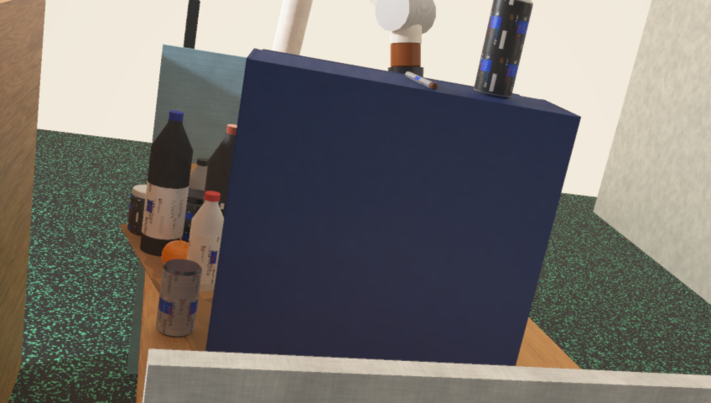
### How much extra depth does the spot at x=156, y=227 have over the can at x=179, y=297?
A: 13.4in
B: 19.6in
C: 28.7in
A

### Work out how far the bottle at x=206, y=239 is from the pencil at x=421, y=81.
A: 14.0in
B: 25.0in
B

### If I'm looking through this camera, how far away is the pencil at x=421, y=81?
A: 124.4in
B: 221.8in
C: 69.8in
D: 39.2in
D

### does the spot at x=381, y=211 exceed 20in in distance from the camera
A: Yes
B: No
A

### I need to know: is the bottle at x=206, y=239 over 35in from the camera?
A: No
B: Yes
B

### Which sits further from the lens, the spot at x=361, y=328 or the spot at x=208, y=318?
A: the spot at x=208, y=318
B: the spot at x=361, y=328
A

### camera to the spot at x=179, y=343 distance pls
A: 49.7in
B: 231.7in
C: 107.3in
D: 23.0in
A

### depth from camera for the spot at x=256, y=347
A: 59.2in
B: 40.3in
B

